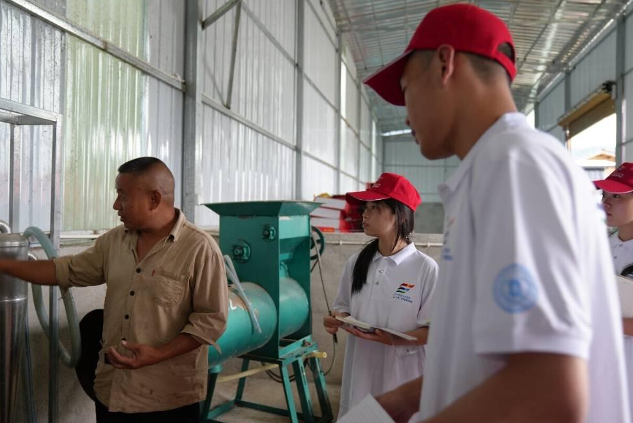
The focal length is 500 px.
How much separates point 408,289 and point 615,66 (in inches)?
468

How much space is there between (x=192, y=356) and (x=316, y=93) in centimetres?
905

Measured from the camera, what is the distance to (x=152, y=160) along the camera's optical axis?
6.95 ft

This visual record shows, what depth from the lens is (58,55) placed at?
321 cm

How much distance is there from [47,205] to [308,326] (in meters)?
1.97

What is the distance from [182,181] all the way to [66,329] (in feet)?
7.48

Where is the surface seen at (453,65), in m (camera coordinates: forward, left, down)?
(0.82, -0.22, -0.24)

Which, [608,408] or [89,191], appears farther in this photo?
[89,191]

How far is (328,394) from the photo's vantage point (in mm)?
4378

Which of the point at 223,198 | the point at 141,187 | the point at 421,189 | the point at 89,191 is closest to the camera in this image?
the point at 141,187

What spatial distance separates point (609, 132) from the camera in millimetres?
12780

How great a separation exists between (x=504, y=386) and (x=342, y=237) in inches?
163

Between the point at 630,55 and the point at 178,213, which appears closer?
the point at 178,213

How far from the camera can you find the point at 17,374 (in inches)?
81.9

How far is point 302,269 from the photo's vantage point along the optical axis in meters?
3.74

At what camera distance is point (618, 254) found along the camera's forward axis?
2.27 m

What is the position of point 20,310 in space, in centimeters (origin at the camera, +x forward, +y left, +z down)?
(205, 123, 41)

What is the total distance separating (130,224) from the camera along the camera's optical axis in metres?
2.10

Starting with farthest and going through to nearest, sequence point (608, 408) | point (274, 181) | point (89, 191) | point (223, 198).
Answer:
1. point (274, 181)
2. point (223, 198)
3. point (89, 191)
4. point (608, 408)

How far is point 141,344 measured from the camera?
1.98 metres

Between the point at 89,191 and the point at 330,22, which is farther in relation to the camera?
the point at 330,22

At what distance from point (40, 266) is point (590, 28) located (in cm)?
1397

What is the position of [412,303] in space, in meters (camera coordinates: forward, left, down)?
(2.37, -0.46, 0.44)
